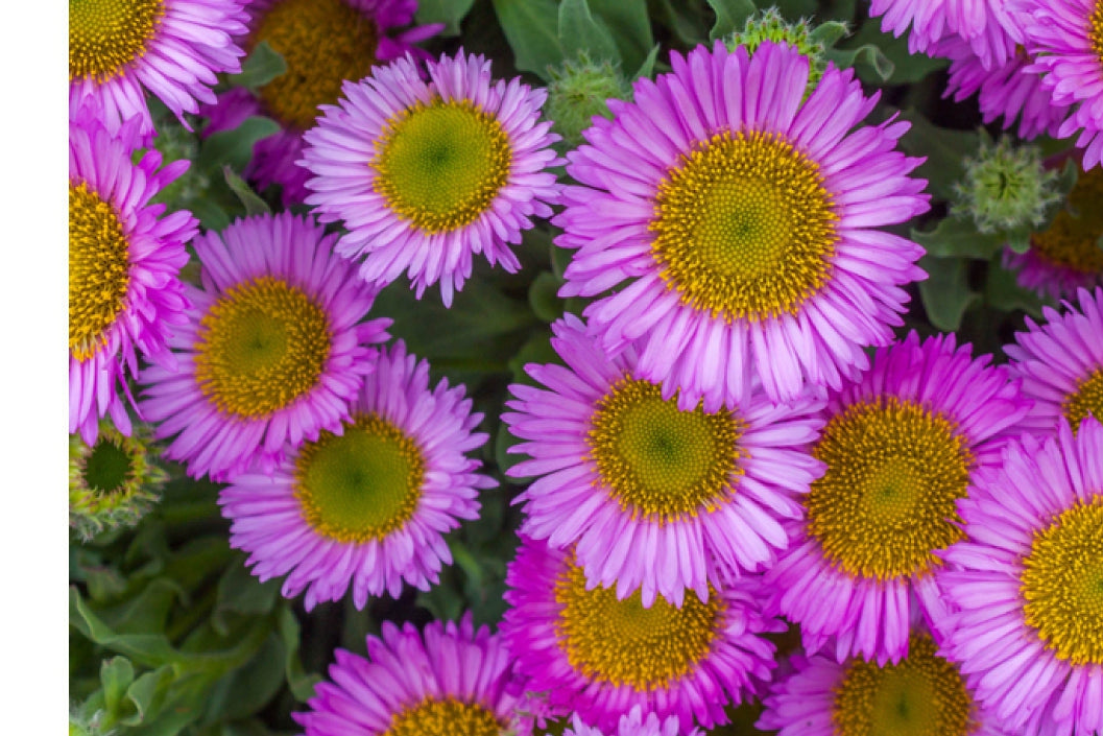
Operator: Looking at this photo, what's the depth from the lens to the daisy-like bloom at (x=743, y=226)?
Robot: 20.8 cm.
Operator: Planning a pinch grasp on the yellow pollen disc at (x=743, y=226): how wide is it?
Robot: 2.0 cm.
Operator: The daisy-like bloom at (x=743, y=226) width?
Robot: 4.1 cm.
